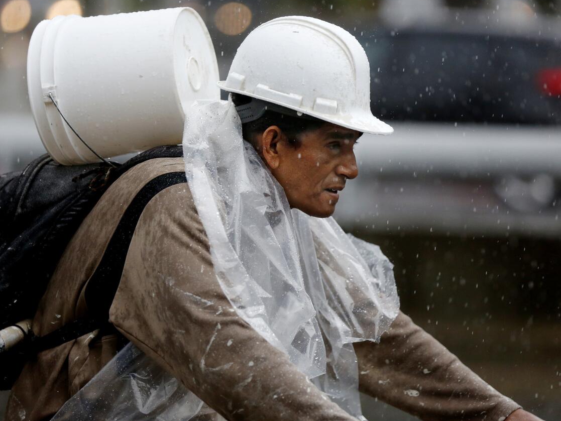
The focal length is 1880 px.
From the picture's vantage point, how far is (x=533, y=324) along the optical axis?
521 inches

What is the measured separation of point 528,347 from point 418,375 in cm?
769

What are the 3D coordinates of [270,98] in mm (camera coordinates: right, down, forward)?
(-23, -256, 4308)

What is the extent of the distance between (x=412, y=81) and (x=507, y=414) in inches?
356

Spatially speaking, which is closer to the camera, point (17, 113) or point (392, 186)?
point (392, 186)

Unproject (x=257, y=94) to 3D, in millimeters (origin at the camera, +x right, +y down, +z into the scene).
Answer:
(-52, -268, 4346)

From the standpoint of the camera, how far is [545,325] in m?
13.2

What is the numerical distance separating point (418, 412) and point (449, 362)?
16 centimetres

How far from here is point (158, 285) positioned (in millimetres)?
3853

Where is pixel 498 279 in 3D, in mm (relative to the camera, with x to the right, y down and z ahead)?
(1607, 505, 13914)

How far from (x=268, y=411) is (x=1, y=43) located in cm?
2807

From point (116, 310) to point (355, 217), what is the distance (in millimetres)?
9277

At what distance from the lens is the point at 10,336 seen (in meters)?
4.42

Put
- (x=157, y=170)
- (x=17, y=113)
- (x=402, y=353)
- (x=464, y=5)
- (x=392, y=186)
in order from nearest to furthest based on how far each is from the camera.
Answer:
(x=157, y=170), (x=402, y=353), (x=392, y=186), (x=17, y=113), (x=464, y=5)

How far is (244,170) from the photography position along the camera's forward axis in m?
4.24

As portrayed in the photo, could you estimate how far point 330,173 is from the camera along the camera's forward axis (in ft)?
14.6

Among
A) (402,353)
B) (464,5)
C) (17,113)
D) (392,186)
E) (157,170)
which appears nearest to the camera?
(157,170)

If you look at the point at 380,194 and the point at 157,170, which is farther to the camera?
the point at 380,194

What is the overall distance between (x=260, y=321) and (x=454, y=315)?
960 cm

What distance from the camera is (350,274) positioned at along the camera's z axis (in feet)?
16.4

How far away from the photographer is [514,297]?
44.9 feet

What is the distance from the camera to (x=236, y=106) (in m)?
4.51

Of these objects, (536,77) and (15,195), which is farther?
(536,77)
